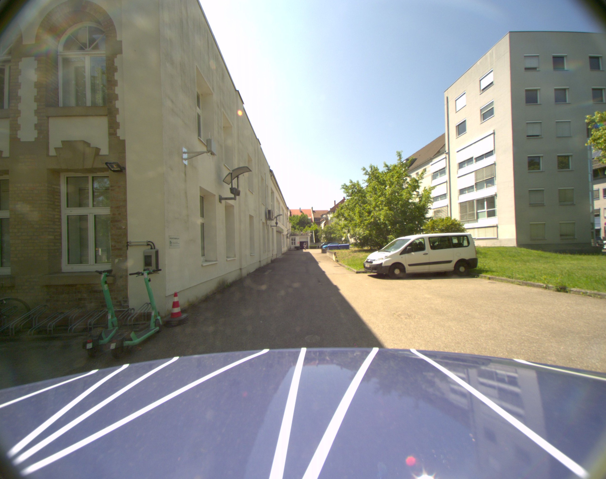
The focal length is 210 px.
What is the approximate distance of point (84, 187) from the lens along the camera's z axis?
5196 millimetres

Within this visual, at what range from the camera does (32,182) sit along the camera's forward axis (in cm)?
450

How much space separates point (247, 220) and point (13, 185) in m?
7.62

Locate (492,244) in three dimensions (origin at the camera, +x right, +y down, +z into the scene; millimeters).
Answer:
(19004, 288, 21474)

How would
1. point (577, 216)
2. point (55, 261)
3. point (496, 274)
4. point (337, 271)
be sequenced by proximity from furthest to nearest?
1. point (577, 216)
2. point (337, 271)
3. point (496, 274)
4. point (55, 261)

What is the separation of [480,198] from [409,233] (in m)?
10.6

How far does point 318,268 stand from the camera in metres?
14.2

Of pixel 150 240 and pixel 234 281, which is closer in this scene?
pixel 150 240

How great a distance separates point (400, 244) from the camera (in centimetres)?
956

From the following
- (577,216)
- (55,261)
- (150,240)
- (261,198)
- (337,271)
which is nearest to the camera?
(150,240)

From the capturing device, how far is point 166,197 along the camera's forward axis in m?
4.64

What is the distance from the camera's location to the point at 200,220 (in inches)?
280

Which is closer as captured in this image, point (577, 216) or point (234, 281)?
point (234, 281)

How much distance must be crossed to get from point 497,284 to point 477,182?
20.5m

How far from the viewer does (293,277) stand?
1069 cm

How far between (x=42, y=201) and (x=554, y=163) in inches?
1276

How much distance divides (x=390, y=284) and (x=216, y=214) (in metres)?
6.96

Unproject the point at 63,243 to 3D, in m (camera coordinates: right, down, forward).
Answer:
(-5.39, 0.03, 4.78)

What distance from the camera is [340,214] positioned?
20.7 meters

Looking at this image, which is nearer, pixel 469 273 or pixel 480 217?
pixel 469 273

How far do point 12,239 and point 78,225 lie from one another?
1.03m

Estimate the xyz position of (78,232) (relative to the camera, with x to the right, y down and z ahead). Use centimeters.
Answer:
(-555, -24, 525)

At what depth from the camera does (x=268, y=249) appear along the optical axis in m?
18.9
